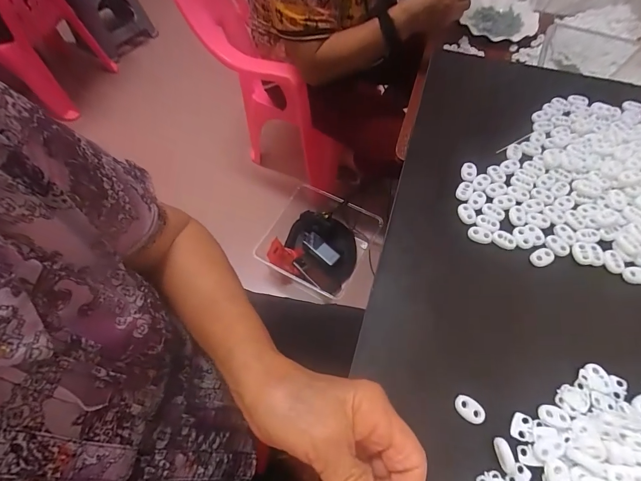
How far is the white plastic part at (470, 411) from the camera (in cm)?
26.4
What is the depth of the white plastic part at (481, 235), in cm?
33.2
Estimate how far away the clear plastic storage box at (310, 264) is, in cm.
109.5
